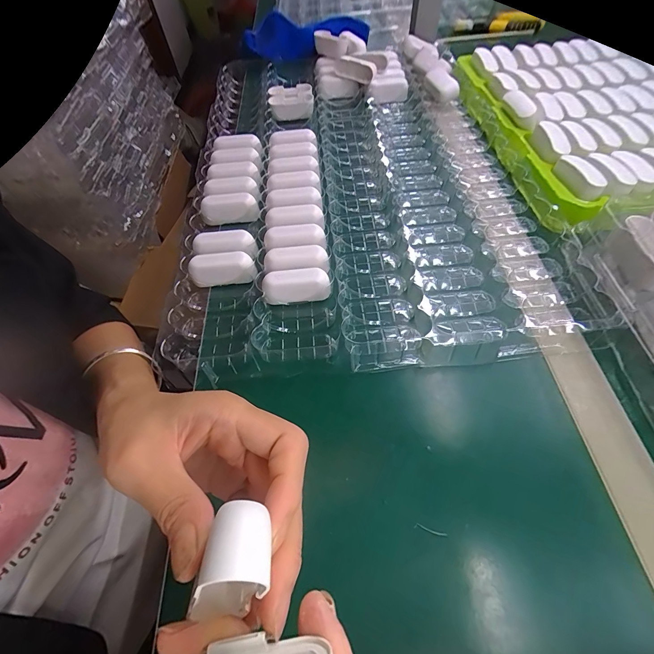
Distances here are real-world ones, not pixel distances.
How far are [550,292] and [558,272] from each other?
0.105 feet

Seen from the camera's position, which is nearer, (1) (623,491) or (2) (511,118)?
(1) (623,491)

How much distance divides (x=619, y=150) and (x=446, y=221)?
0.201m

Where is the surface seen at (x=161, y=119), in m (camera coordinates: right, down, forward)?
(-0.504, -0.631, 0.992)

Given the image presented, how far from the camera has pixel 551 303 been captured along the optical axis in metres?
0.296

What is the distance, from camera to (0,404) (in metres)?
0.186

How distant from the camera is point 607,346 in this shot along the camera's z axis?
0.279m

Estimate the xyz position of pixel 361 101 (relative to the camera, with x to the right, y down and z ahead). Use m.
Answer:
(0.053, -0.345, 0.501)

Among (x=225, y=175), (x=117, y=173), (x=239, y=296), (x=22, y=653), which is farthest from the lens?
(x=117, y=173)

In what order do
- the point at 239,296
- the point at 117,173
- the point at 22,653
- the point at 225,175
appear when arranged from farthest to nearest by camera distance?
the point at 117,173 → the point at 225,175 → the point at 239,296 → the point at 22,653

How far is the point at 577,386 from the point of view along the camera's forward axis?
261mm

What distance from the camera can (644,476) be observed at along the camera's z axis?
0.746 ft

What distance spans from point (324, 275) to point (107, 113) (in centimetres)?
76.2

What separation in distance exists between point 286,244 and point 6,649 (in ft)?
1.045

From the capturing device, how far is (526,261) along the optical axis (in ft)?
1.060

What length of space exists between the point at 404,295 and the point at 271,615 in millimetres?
258

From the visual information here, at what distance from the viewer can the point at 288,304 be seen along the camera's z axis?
31.5 cm

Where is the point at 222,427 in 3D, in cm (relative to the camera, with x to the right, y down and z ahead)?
(-5.1, 4.9, 16.0)

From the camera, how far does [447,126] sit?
47.1 centimetres

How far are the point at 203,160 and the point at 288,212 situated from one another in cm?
16.4

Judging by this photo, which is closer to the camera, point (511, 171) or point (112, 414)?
point (112, 414)

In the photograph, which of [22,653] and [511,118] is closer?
[22,653]

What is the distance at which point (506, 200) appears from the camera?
0.378 m
